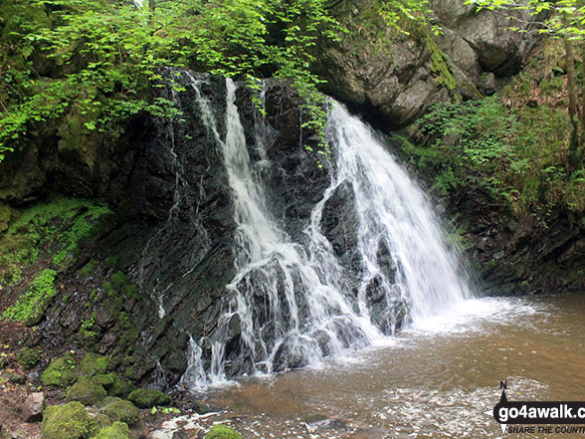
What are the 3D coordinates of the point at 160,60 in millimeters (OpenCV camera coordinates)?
(-1906, -2300, 5664)

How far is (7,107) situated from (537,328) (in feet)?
31.0

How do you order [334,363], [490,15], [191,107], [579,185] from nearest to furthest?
1. [334,363]
2. [191,107]
3. [579,185]
4. [490,15]

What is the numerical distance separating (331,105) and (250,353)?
5.56 m

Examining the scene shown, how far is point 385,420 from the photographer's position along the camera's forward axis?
14.3ft

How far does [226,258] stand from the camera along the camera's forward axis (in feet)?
22.5

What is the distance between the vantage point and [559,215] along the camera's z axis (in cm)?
989

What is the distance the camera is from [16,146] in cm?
584

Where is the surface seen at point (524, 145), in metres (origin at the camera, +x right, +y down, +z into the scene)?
(6.05, -1.92, 10.31)

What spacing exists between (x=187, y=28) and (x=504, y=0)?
5.44 meters

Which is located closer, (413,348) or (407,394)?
(407,394)

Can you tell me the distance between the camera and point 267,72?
9.39 m

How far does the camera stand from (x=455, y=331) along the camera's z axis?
6.92m

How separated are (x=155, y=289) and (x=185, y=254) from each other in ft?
2.54

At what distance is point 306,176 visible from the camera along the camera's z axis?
8511 mm

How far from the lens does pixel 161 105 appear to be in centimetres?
687

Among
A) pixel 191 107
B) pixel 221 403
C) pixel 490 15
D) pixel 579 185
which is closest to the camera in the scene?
pixel 221 403

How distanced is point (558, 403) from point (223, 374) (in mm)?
4246

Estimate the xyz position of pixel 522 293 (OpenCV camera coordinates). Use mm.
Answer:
(5626, 1798, 9676)

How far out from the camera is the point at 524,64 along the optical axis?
42.3ft

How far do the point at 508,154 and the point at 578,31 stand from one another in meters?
5.94

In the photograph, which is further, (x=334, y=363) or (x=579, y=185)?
(x=579, y=185)

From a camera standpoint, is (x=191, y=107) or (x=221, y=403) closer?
(x=221, y=403)
